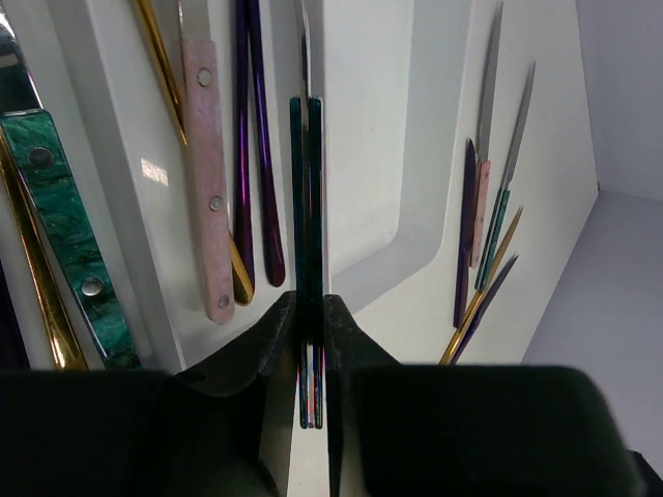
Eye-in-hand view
1. Let me know the depth of the surface at [152, 122]. Use inches. Roughly is fine. Spell it out.
six inches
2. Need depth of the pale pink riveted handle located at [207, 176] from the camera. Use inches. Roughly is fine. Spell it out.
six inches
3. Tell me which of the green marbled riveted handle located at [62, 217] and the smooth white plastic tray located at [363, 124] is more distant from the lens.
the smooth white plastic tray
